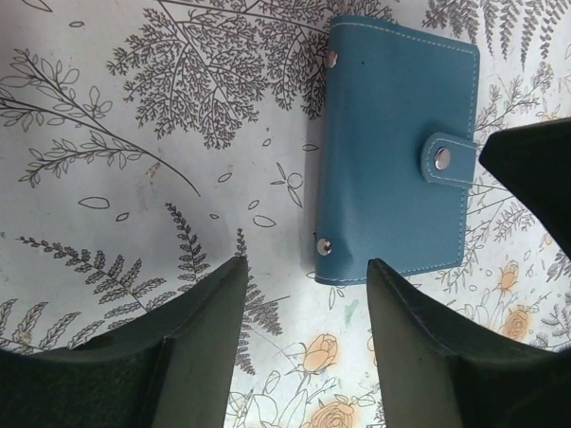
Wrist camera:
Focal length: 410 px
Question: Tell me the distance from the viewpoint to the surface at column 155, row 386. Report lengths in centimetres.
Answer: 6.6

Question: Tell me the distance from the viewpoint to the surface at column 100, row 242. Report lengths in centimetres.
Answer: 13.5

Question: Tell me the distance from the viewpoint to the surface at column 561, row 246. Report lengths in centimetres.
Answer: 11.2

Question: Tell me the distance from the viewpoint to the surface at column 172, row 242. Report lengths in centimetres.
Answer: 14.6

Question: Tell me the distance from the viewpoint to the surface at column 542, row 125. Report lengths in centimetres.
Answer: 11.2

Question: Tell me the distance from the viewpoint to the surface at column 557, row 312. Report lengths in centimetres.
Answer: 27.8

